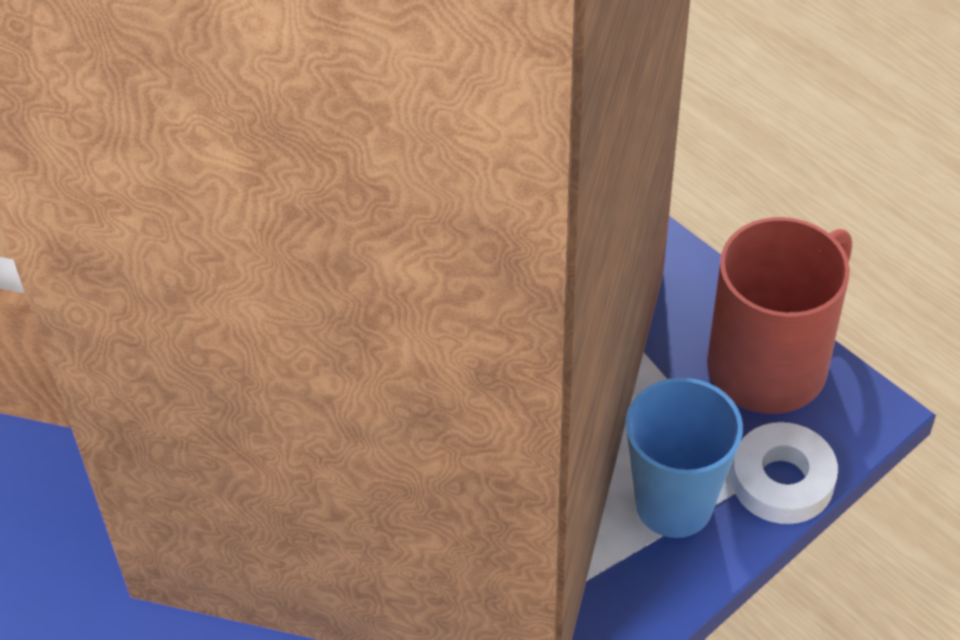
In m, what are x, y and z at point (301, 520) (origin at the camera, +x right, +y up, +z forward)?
(-0.104, -0.117, 1.057)

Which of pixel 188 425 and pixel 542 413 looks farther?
pixel 188 425

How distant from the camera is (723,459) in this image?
1141 millimetres

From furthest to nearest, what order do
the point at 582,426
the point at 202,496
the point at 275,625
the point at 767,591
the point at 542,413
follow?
the point at 767,591, the point at 275,625, the point at 202,496, the point at 582,426, the point at 542,413

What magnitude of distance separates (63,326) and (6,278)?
0.599 ft

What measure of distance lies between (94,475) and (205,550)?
0.087m

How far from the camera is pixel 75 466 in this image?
1.263 m

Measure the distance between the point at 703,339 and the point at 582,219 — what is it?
0.526 meters

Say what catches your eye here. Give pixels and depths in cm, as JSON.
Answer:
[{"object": "mug", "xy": [770, 342], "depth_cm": 121.6}]

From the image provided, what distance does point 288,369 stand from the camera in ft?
3.071

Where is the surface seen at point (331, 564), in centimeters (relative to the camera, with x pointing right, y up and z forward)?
(-8.9, -14.7, 109.1)

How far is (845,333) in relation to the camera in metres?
2.074

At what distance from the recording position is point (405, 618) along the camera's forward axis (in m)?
1.121

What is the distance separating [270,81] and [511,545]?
0.356 metres

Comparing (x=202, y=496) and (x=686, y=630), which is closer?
(x=202, y=496)

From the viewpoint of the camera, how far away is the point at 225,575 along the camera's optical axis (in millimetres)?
1137

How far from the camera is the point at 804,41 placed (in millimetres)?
2367

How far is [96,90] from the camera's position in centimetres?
80.0
